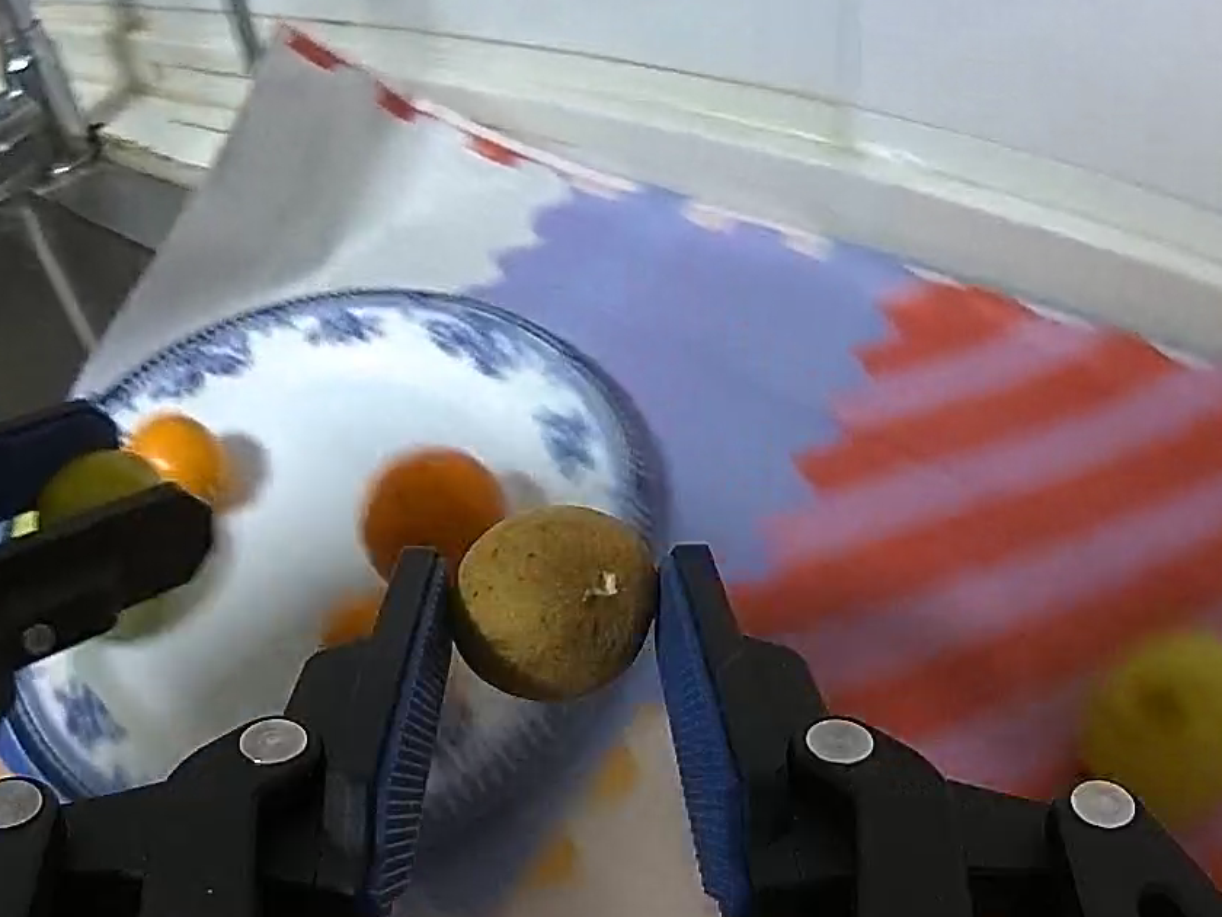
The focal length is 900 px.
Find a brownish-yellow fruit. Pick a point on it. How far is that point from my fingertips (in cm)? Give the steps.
Where the fingertips would meet: at (560, 578), depth ≈ 12.9 cm
Brownish-yellow fruit: at (552, 600), depth ≈ 11.1 cm
Ahead = object depth - fingertip depth = 11.1 - 12.9 = -1.8 cm
Right of the fingertips ≈ -0.1 cm
Down from the fingertips ≈ -0.2 cm
Straight-line distance = √(ahead² + right² + down²) = √((-1.8)² + (-0.1)² + (-0.2)²) = 1.8 cm
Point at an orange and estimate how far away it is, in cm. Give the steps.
Position in the image: (438, 495)
Edges: (375, 566), (474, 459)
Size in pixels = √((474 - 375)² + (566 - 459)²) = 146 px
True size ≈ 4.0 cm
Depth = focal length × true size / size in pixels = 900 × 4.0 / 146 = 24.7 cm
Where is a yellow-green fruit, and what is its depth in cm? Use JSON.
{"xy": [1181, 718], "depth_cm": 14.8}
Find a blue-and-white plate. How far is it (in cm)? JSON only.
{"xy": [317, 389], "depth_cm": 32.2}
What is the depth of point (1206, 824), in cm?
16.0
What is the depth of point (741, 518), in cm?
26.2
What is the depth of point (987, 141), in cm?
29.3
